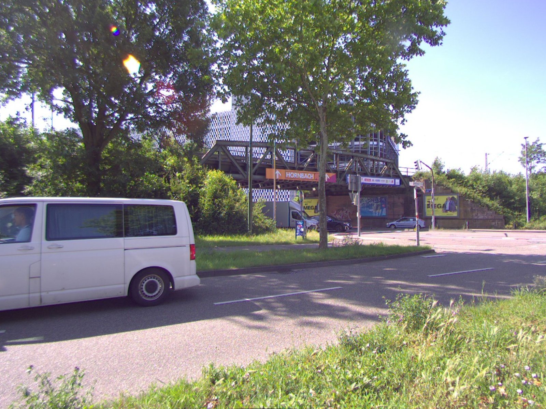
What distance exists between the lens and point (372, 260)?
462 inches

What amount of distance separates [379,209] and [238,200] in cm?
2648

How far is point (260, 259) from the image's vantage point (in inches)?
419

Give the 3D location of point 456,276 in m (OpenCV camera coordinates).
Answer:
(4.54, 1.72, 8.42)

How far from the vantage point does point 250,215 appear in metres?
23.3

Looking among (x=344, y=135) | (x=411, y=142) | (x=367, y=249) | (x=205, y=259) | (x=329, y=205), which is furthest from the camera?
(x=329, y=205)

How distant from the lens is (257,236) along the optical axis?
19.9 meters

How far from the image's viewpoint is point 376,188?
155 feet

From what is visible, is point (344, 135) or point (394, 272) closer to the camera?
point (394, 272)

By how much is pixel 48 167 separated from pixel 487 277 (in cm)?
1932

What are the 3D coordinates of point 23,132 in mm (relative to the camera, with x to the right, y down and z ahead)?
(-16124, -4474, 21306)

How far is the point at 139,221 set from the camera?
596 centimetres

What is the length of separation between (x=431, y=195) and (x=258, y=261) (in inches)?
1513

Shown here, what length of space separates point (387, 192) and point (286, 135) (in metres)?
31.9

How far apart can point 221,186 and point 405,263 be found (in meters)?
18.2

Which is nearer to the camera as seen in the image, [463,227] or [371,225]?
[463,227]

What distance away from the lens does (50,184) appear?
1763 centimetres

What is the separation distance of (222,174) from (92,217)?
23.1 meters

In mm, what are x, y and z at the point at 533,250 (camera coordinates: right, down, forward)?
(11533, 1955, 15192)

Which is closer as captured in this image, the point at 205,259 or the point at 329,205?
the point at 205,259

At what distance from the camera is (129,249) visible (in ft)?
18.6

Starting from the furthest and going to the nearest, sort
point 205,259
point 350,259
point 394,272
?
point 350,259
point 394,272
point 205,259

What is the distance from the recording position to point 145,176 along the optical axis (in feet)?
73.7
